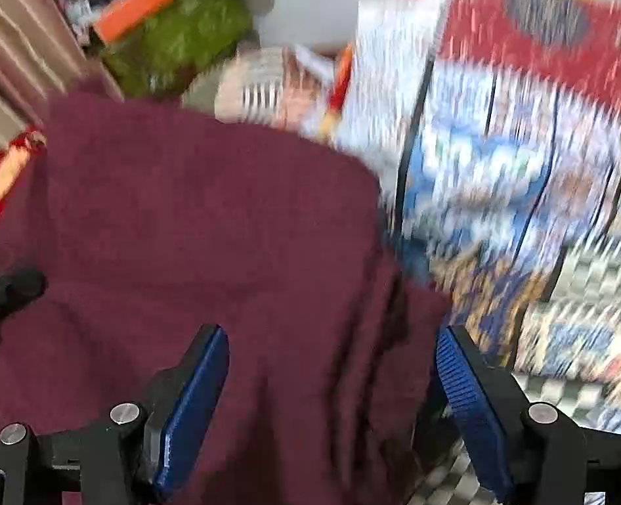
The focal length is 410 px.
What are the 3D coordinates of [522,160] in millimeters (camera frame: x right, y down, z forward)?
(187, -80, 319)

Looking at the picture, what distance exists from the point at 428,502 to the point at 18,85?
1731 mm

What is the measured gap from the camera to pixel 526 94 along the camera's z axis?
31.4 centimetres

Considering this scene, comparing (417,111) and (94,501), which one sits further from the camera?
(417,111)

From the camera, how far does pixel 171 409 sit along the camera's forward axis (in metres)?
0.08

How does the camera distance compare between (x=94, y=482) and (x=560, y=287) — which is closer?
(x=94, y=482)

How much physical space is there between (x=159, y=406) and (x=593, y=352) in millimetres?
256

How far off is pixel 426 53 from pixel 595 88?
0.571 ft

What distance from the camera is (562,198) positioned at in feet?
0.98

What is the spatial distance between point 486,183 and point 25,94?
163.7 cm

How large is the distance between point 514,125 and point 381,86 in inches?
5.30

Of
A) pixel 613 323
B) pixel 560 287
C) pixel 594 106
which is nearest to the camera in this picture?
pixel 613 323

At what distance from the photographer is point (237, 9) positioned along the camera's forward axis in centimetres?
128.4

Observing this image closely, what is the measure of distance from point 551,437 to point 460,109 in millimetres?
326

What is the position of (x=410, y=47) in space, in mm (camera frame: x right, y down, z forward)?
(98, -202, 357)

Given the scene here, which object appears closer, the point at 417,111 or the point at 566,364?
the point at 566,364

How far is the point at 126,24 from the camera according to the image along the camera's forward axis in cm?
112.0

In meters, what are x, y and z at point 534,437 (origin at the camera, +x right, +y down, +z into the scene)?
(0.044, 0.037, 0.066)

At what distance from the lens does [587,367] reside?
0.693 feet

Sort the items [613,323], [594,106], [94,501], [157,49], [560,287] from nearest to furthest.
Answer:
[94,501] → [613,323] → [560,287] → [594,106] → [157,49]

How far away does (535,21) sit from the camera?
32.2 cm

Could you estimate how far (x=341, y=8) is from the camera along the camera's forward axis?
1.30m

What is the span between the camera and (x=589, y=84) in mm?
299
